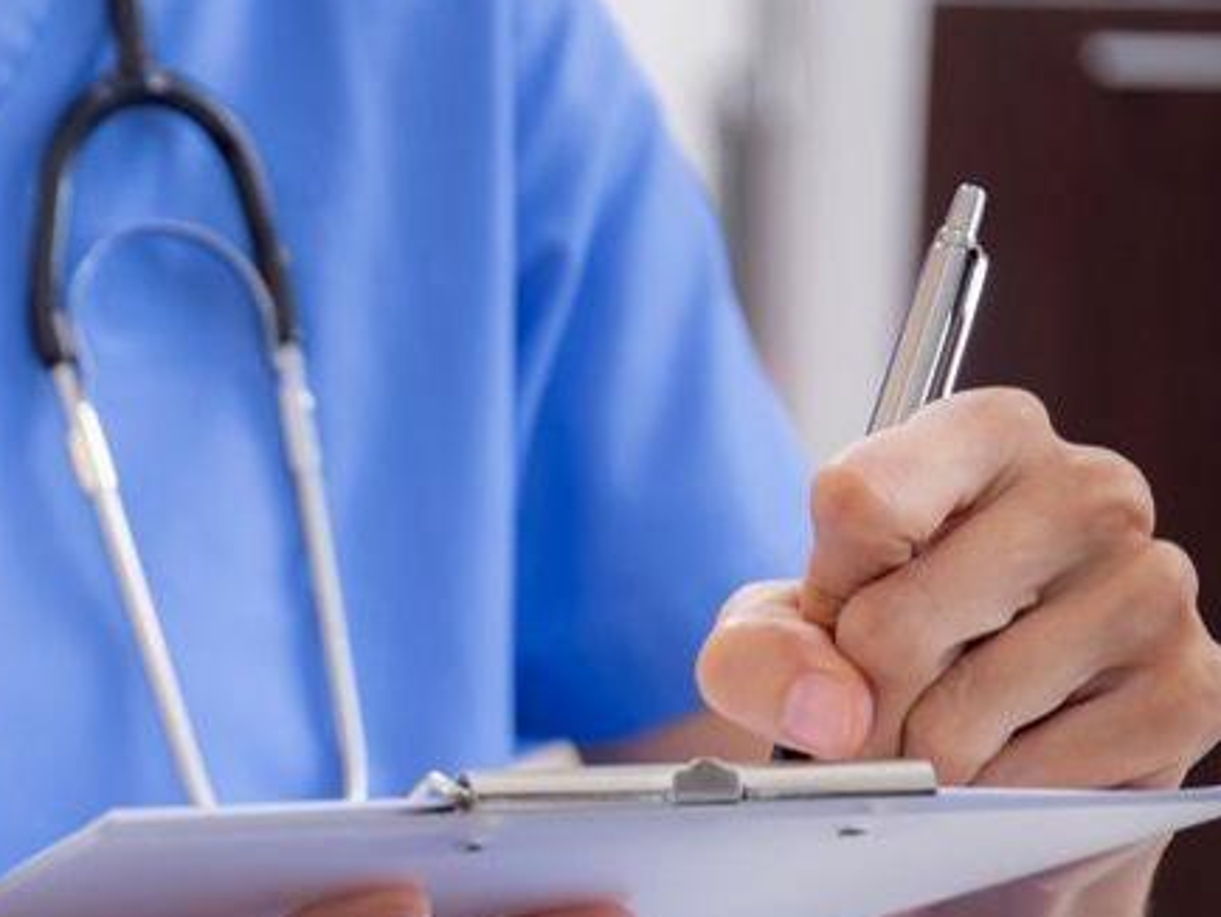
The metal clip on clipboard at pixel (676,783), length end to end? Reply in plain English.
The longest measurement of the metal clip on clipboard at pixel (676,783) is around 8.8 centimetres.

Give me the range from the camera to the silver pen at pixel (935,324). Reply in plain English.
The distance between the camera and the silver pen at pixel (935,324) comes out to 102.6 centimetres.

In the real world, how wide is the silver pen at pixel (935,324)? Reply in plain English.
To grasp the silver pen at pixel (935,324), the gripper must open about 1.1 centimetres.

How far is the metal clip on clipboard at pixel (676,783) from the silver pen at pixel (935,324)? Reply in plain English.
Going straight from the metal clip on clipboard at pixel (676,783) to the silver pen at pixel (935,324) covers 16.7 centimetres.

